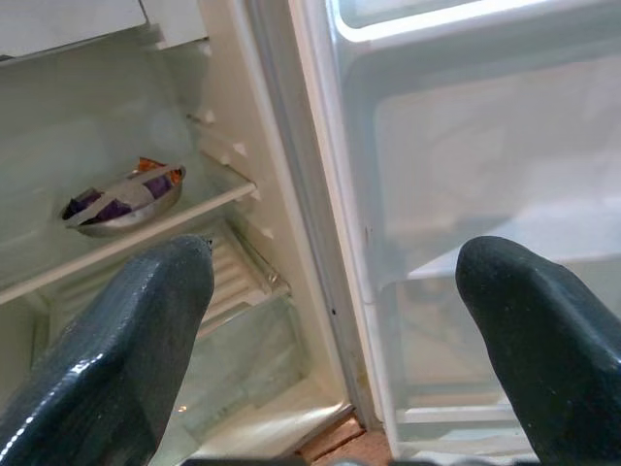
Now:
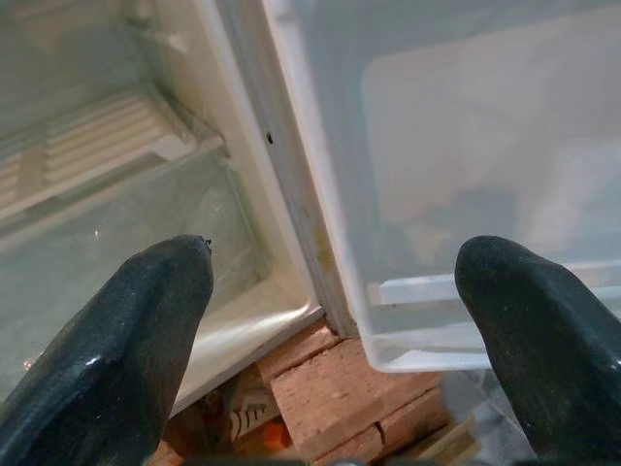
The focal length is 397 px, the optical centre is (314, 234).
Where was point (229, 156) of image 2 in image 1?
[291, 296]
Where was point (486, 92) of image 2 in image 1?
hidden
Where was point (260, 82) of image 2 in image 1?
[328, 273]
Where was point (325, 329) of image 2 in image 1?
[353, 420]
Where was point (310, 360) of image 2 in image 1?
[342, 447]
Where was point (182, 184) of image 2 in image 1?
[259, 318]
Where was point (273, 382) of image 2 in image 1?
[313, 463]
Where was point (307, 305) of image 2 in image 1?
[340, 403]
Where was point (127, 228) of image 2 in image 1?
[219, 350]
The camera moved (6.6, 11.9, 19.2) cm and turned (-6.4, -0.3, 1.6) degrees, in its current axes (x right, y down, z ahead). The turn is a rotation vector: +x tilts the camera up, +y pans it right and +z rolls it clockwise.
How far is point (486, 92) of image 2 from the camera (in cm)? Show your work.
Same point in image 1: hidden, so can't triangulate
Depth by eye: about 25.8 cm
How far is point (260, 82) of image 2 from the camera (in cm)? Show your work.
Same point in image 1: (328, 273)
Lens distortion: small
With the camera's turn undone = (328, 273) rotated by (6.4, 0.3, -1.6) degrees = (330, 228)
Disparity in y = 228 - 82 = 146 px
Pixels from centre = 228 - 234 = -6 px
Depth = (focal length * move down - pixels from centre * move ahead) / disparity = (397 * 11.9 - (-6) * 19.2) / 146 = (4724.3 - (-115.2)) / 146 = 4839.5 / 146 = 33.1 cm
